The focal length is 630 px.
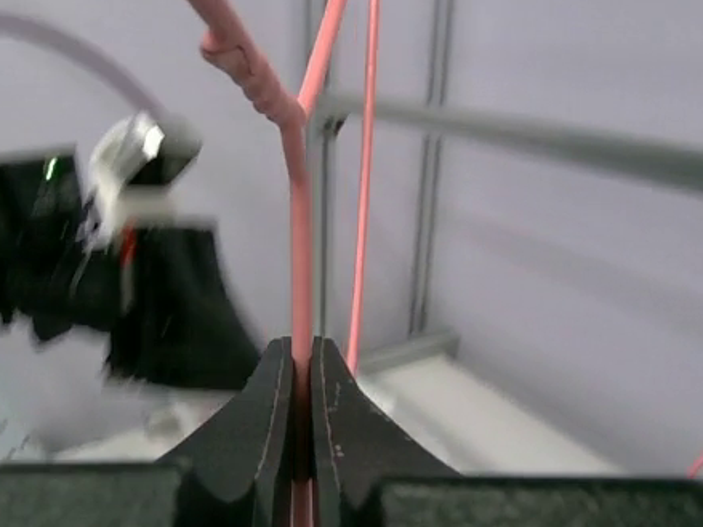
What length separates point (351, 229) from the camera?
3.643 ft

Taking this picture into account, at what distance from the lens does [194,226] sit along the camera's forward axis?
0.376 meters

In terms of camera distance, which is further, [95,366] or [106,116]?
[95,366]

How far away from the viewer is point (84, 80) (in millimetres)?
796

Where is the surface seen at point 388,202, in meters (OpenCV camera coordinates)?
(0.066, -0.111, 1.162)

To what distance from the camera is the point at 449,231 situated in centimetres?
118.5

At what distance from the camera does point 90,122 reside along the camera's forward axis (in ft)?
2.679

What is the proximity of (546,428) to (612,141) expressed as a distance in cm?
60.7

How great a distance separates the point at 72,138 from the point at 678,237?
80.0cm

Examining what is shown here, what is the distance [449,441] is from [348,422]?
91.4 cm

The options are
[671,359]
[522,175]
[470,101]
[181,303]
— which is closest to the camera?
[181,303]

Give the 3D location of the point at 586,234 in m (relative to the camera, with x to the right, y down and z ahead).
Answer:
(0.343, -0.042, 0.939)

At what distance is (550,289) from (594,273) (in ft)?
0.284

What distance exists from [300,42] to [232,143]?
181 mm

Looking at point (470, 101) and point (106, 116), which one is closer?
point (106, 116)

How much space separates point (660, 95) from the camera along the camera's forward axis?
0.820 metres

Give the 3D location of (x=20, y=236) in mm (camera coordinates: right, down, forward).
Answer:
(-208, -17, 377)

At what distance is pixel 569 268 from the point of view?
0.976m

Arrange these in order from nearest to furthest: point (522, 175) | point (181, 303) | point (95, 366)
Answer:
point (181, 303) → point (95, 366) → point (522, 175)

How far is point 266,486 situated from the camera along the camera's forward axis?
6.7 cm

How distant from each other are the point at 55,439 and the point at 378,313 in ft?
2.034

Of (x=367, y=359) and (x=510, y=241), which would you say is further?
(x=367, y=359)

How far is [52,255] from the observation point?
382 mm
